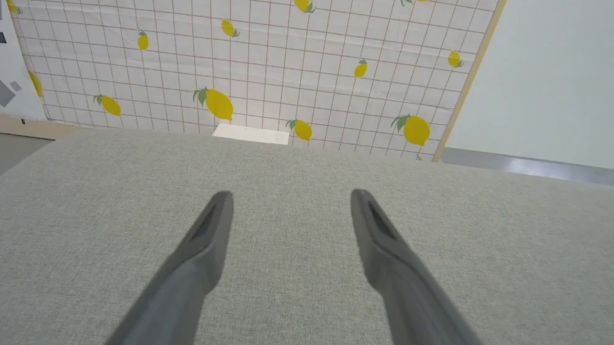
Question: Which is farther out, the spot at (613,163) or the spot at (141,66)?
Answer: The spot at (613,163).

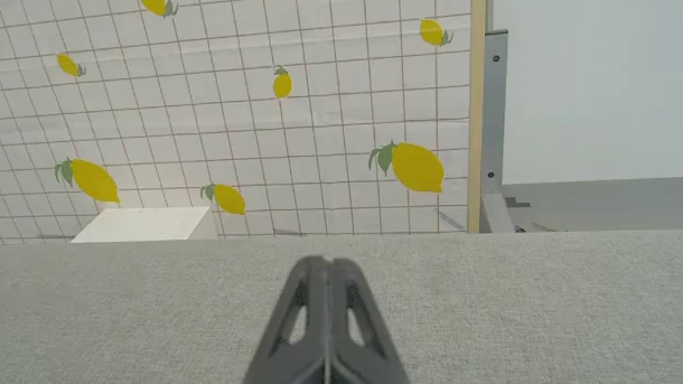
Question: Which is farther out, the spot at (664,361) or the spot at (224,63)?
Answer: The spot at (224,63).

